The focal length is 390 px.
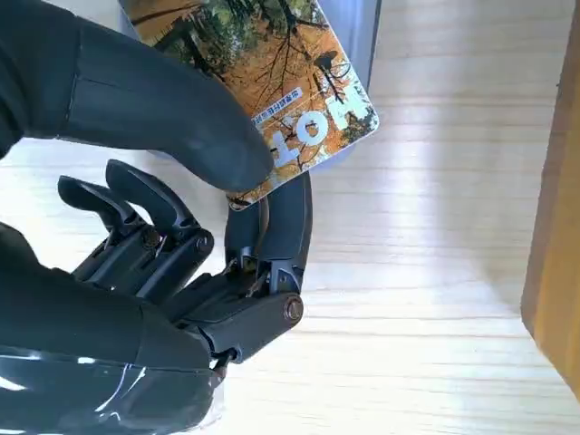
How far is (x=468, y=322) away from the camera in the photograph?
151 millimetres

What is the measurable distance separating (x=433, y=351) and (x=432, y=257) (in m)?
0.041

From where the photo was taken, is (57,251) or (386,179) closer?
(386,179)

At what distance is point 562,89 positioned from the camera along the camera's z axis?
11.8 centimetres

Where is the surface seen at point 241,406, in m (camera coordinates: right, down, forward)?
(-0.024, 0.093, 0.189)

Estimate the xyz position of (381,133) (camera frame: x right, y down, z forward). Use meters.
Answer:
(0.031, -0.028, 0.134)

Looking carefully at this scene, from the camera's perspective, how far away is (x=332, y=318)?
0.162 meters

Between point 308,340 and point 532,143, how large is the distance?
11.0 centimetres

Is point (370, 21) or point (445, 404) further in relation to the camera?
point (445, 404)

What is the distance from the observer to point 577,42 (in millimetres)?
111

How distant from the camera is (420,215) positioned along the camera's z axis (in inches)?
5.55

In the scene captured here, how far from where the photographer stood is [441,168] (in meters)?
0.134

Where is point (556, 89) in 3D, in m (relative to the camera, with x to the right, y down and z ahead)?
(0.079, -0.038, 0.120)

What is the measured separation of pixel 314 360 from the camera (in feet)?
0.563

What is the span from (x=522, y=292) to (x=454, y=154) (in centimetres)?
5.6

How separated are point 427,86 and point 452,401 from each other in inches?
4.93

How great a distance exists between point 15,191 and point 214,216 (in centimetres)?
9.9

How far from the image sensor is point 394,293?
15.3 cm

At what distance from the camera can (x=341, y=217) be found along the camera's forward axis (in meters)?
0.147

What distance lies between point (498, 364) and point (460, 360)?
1.4 centimetres

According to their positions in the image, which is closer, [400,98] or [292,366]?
[400,98]
